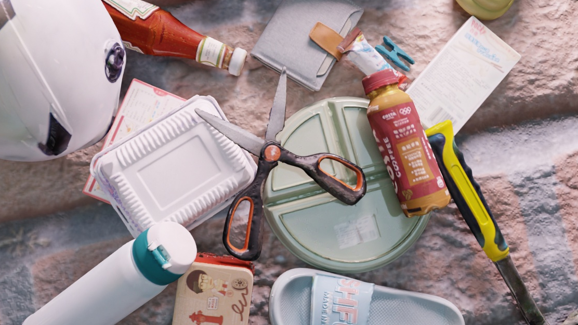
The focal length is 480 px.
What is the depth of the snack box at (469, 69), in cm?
62.4
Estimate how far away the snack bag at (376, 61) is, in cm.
61.5
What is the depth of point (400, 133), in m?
0.541
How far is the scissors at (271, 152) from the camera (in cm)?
55.4
